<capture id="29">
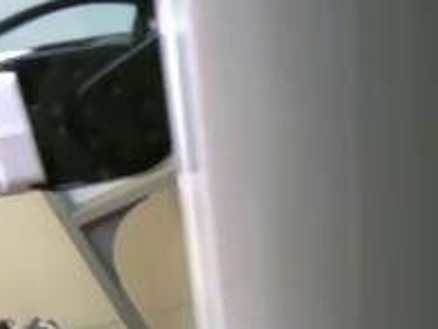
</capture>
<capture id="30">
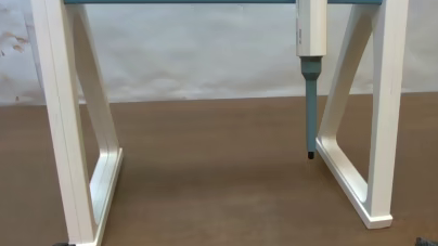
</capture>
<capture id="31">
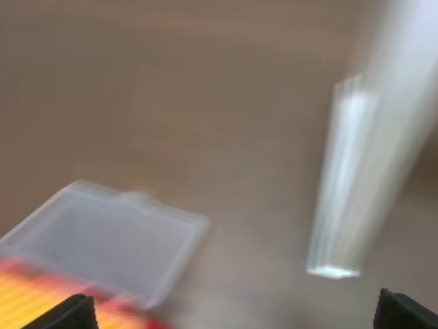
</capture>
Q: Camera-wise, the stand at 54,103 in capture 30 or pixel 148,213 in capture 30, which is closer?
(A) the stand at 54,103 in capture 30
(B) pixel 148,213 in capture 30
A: (A) the stand at 54,103 in capture 30
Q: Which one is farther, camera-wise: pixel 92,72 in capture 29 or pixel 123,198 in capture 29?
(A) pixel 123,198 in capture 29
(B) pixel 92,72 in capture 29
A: (A) pixel 123,198 in capture 29
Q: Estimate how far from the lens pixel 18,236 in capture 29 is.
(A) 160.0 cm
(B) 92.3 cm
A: (A) 160.0 cm
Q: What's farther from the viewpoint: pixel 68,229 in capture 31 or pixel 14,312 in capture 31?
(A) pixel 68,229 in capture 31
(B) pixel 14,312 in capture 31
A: (A) pixel 68,229 in capture 31
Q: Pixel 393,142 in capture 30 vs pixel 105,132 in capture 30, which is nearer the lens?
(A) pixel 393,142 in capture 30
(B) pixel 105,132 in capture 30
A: (A) pixel 393,142 in capture 30
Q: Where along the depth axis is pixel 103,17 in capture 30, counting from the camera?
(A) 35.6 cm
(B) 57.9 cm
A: (B) 57.9 cm
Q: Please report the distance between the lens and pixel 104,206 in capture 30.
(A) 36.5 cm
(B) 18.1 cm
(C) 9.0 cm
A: (A) 36.5 cm
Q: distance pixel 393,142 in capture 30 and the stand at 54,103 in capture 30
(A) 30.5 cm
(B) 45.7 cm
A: (A) 30.5 cm
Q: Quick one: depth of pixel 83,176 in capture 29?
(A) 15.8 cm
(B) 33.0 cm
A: (B) 33.0 cm
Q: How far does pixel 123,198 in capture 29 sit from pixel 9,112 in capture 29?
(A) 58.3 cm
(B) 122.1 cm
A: (B) 122.1 cm
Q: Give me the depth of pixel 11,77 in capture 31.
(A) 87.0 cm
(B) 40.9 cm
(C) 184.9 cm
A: (B) 40.9 cm
